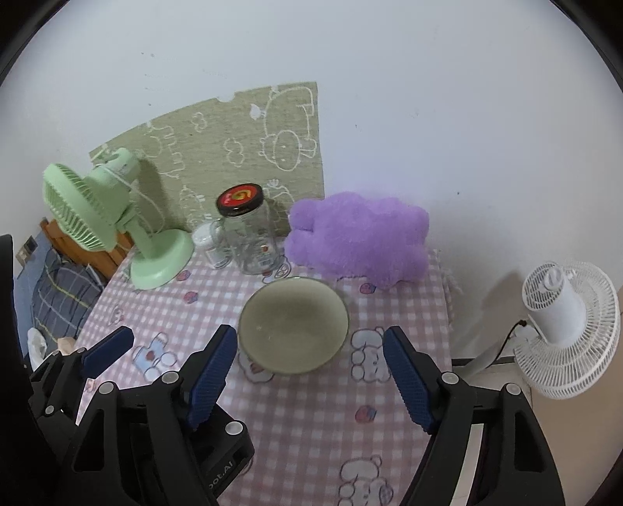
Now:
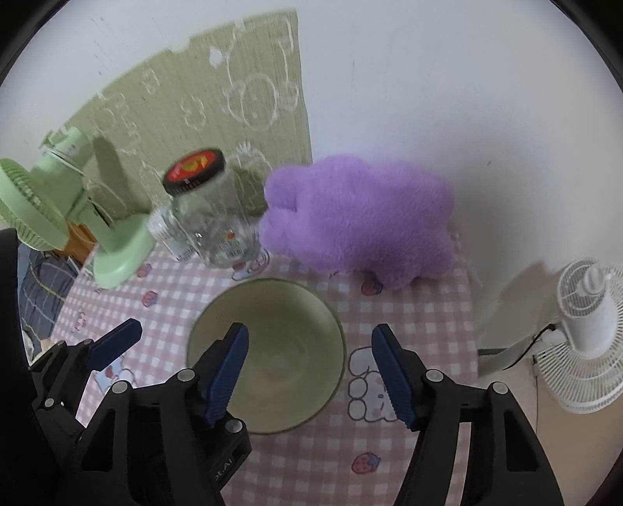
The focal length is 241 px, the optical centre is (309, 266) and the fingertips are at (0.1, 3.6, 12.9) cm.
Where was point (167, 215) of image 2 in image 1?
[212, 231]
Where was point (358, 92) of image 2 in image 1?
[359, 147]
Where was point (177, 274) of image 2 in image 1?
[215, 278]
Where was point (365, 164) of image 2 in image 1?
[363, 200]
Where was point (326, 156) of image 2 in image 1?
[336, 193]
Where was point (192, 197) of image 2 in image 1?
[235, 219]
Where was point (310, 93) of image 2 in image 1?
[325, 146]
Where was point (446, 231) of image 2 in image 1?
[423, 247]
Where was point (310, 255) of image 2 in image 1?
[323, 265]
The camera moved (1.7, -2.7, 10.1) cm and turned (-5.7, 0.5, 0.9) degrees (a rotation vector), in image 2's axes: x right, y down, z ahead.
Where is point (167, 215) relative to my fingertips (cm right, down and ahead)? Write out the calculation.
Same point in image 1: (212, 231)
Lens distortion: too large to triangulate
Depth by eye: about 26.5 cm
Right of the camera: about -18.3 cm
Down from the camera: about -6.6 cm
Offset = (right, down, depth) - fingertips = (-18.3, -6.6, 26.5) - (0.1, 3.6, 12.9) = (-18.4, -10.2, 13.6) cm
Is that point where the fingertips would close? no
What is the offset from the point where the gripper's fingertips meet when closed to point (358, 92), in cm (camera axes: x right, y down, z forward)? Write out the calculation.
Same point in image 1: (359, 147)
Lens distortion: too large to triangulate
Depth by eye: about 19.8 cm
Right of the camera: about 5.1 cm
Down from the camera: about -18.1 cm
Offset = (right, down, depth) - fingertips = (5.1, -18.1, 19.8) - (0.1, 3.6, 12.9) = (5.0, -21.7, 6.9) cm
Is that point where the fingertips would close? no
